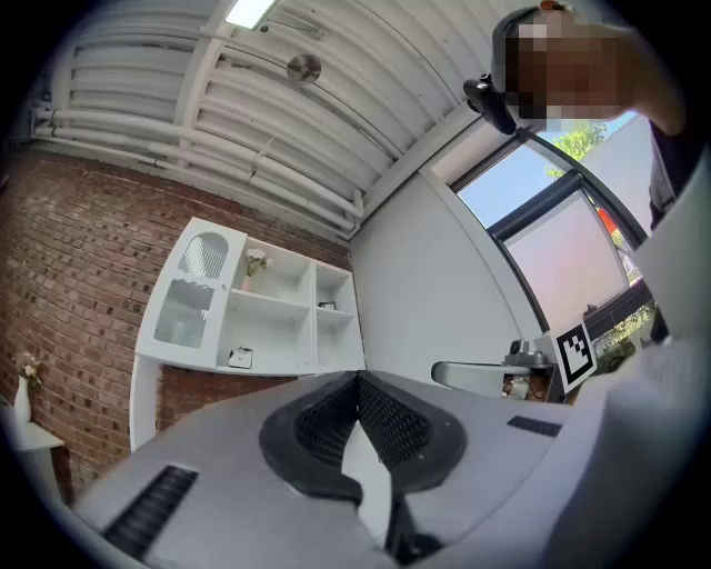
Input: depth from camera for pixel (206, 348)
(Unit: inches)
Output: About 18.2 in from the camera.
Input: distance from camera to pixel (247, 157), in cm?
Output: The depth is 91.9 cm.
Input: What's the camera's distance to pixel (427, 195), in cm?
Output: The camera is 126.8 cm from pixel (427, 195).
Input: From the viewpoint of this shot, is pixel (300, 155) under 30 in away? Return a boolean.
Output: False
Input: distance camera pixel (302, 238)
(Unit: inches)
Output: 61.6 in.
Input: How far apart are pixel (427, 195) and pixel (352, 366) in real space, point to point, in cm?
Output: That's roughly 143.2 cm.
